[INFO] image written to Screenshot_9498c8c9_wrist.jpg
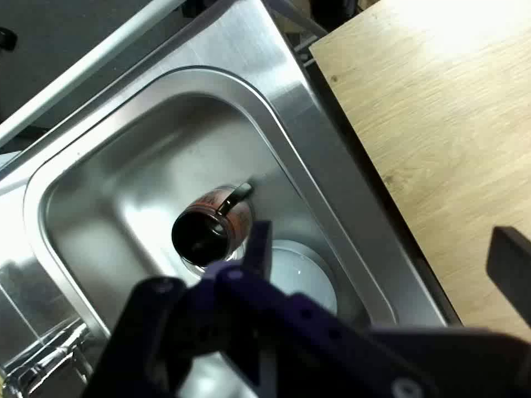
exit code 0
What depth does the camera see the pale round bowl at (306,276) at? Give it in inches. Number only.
25.5
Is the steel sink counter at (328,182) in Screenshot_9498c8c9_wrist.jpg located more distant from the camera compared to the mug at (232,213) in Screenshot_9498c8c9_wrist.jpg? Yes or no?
no
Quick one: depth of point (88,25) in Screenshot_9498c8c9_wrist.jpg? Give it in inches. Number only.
66.5
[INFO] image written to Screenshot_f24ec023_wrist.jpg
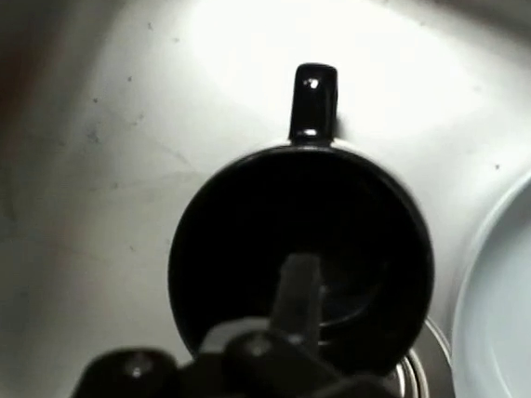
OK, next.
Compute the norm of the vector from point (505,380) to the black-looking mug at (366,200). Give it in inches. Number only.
5.4
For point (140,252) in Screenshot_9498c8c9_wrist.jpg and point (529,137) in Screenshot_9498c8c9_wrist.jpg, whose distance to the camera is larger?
point (140,252) in Screenshot_9498c8c9_wrist.jpg
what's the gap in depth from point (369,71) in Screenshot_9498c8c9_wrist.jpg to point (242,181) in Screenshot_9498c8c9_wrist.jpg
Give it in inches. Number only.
8.9
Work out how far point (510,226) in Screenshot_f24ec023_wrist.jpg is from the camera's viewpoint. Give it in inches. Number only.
12.0
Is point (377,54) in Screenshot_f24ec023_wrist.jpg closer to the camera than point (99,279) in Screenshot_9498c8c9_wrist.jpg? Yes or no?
yes
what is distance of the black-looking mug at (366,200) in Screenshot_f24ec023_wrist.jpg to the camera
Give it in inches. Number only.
9.2
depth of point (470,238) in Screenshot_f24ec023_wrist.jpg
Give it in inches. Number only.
12.3
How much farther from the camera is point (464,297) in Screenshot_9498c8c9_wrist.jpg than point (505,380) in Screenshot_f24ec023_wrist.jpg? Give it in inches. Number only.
5.2
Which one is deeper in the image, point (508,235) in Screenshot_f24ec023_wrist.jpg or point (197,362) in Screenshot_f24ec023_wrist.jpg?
point (508,235) in Screenshot_f24ec023_wrist.jpg
